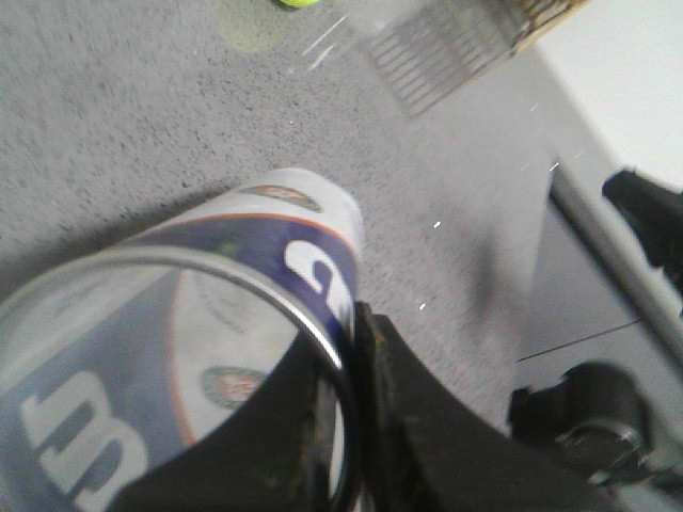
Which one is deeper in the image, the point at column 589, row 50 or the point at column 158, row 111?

the point at column 589, row 50

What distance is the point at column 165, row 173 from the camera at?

approx. 11.2 inches

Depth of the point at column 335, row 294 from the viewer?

approx. 5.0 inches

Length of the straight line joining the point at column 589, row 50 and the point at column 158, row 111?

approx. 35.9 inches

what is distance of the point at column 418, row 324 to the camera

approx. 15.4 inches

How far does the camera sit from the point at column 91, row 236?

approx. 9.4 inches

